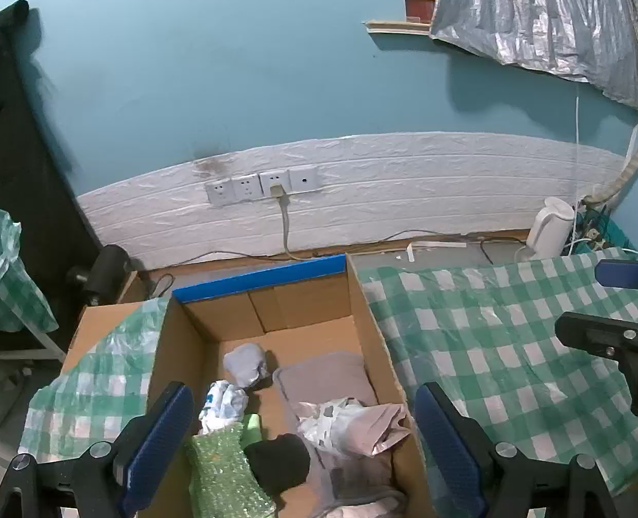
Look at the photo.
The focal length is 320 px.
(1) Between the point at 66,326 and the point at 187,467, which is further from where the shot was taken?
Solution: the point at 66,326
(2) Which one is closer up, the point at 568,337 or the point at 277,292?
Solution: the point at 568,337
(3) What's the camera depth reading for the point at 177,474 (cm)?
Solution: 23.6 centimeters
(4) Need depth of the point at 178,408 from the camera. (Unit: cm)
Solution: 9.0 centimeters
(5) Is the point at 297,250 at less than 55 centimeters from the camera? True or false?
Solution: false
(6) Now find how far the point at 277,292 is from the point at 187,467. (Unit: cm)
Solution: 23.5 centimeters
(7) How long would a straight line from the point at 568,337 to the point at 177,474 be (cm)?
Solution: 34.3 centimeters
